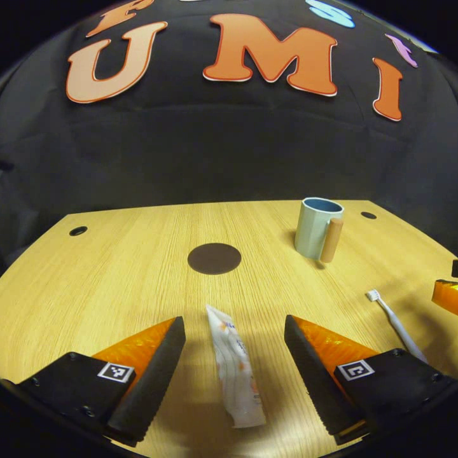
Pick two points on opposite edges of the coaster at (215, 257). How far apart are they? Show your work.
True size ≈ 9.6 cm
Edges: (187, 259), (241, 259)
Size in the image = 241 − 187 = 54 px
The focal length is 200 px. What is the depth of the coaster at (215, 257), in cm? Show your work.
Depth = focal length × true size / size in the image = 200 × 9.6 / 54 = 35.6 cm
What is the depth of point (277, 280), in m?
0.310
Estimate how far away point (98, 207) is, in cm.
56.2
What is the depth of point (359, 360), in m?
0.068
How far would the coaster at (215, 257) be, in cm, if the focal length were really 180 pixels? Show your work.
Depth = focal length × true size / size in the image = 180 × 9.6 / 54 = 32.0 cm
